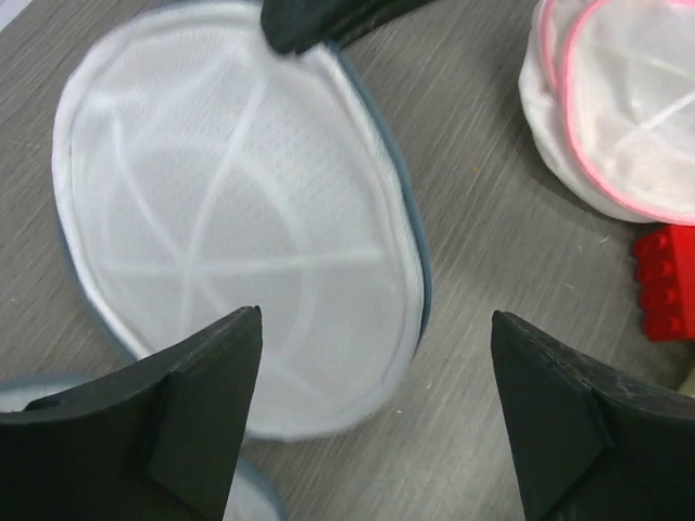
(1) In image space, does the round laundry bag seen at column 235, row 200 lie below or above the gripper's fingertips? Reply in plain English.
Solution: The round laundry bag seen at column 235, row 200 appears above the gripper's fingertips in the shot.
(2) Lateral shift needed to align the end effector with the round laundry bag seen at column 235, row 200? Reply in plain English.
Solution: The left/right displacement of the round laundry bag seen at column 235, row 200 relative to the tool tip is 4.5 centimetres left.
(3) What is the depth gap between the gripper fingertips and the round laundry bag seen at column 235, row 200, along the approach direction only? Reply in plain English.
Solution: Projected onto the approach axis, the distance from the fingertips to the round laundry bag seen at column 235, row 200 comes to 3.0 centimetres.
